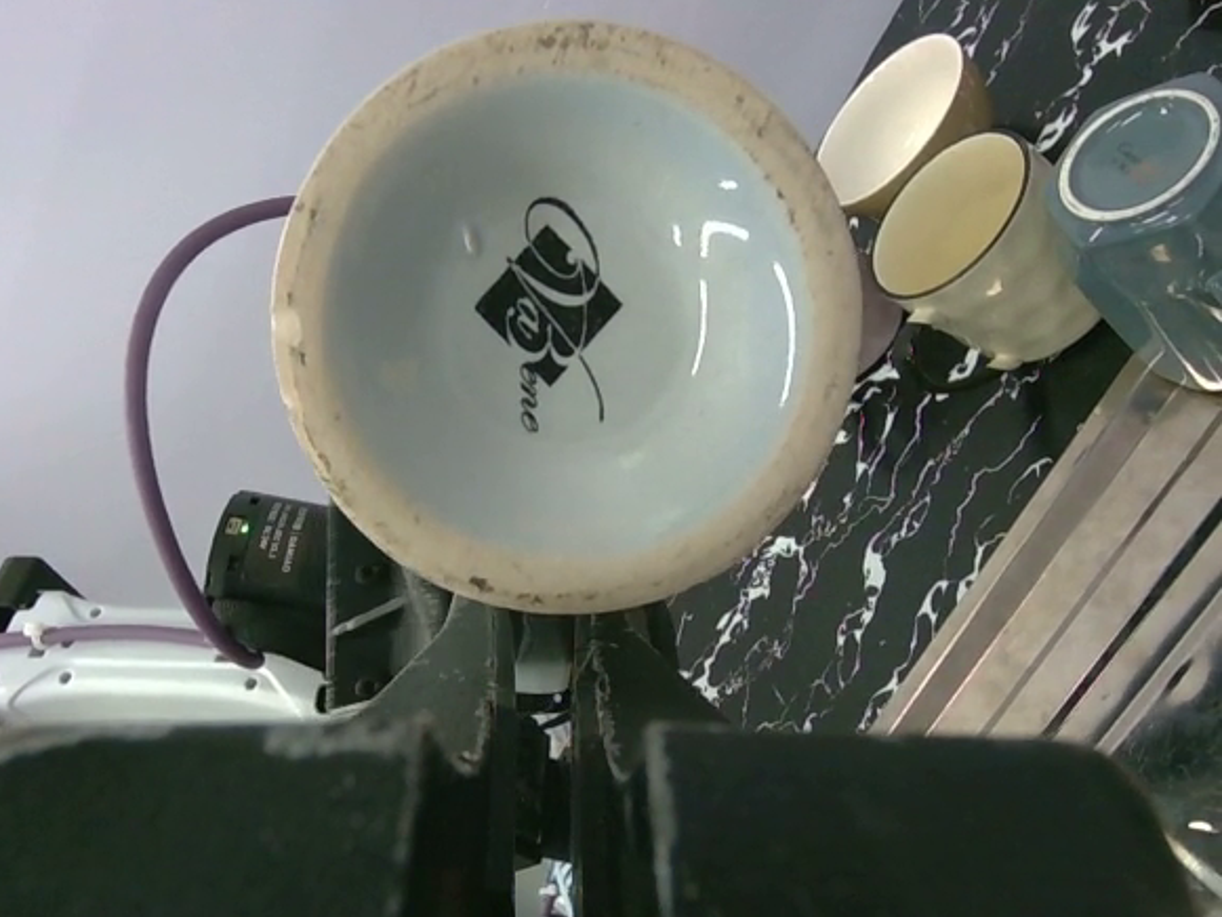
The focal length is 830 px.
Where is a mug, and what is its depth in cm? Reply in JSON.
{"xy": [571, 306], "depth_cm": 9.6}
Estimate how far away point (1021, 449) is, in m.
0.408
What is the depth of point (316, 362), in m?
0.089
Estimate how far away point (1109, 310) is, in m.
0.302
